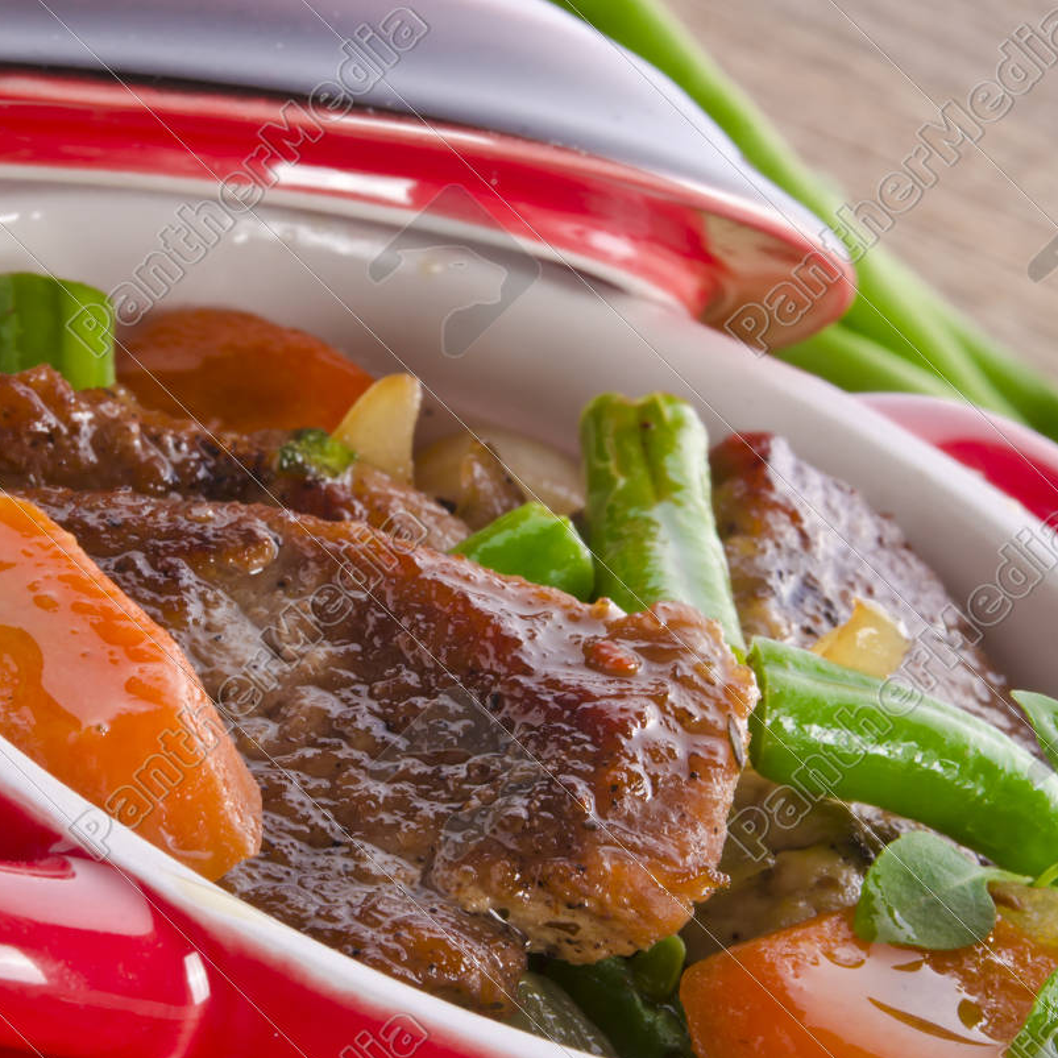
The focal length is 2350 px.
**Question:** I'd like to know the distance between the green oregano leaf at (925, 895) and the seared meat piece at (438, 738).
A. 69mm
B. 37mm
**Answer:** B. 37mm

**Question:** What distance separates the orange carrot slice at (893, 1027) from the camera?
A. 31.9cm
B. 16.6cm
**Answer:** B. 16.6cm

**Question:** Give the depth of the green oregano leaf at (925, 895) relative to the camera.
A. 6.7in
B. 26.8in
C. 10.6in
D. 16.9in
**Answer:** A. 6.7in

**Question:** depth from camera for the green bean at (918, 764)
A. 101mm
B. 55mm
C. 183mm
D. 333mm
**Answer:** C. 183mm

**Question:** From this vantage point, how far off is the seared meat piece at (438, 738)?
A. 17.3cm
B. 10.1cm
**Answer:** A. 17.3cm

